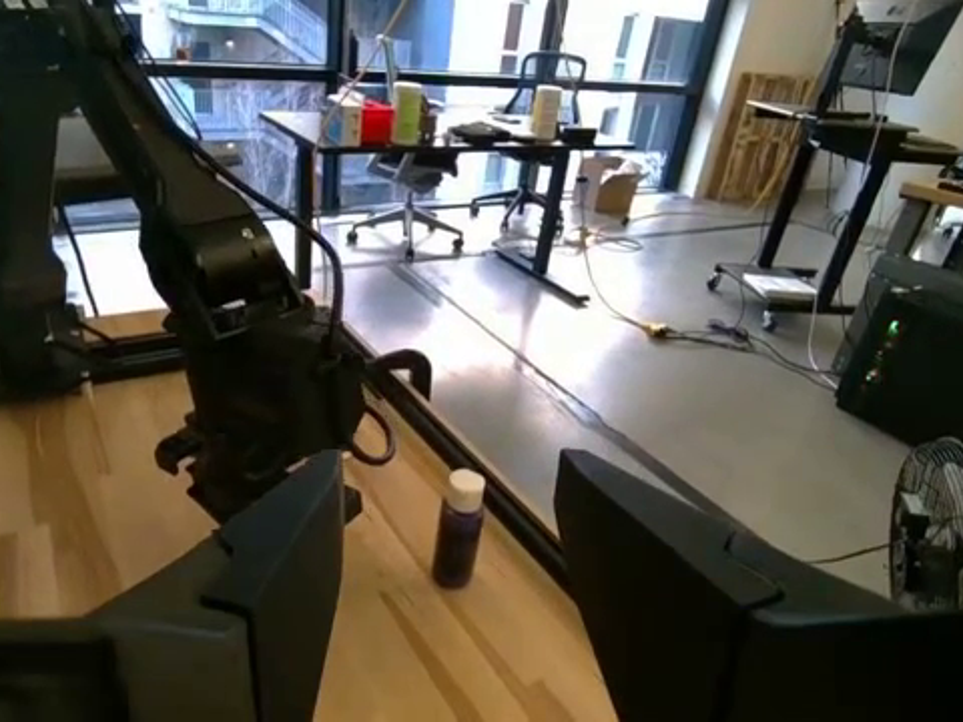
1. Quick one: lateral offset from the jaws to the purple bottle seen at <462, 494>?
Maybe 3.7 cm to the right.
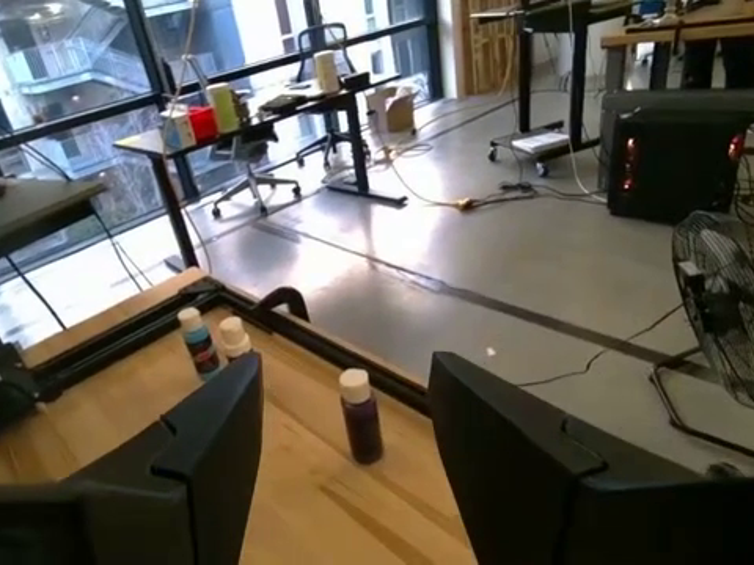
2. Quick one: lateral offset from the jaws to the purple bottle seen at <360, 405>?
Maybe 4.0 cm to the right.
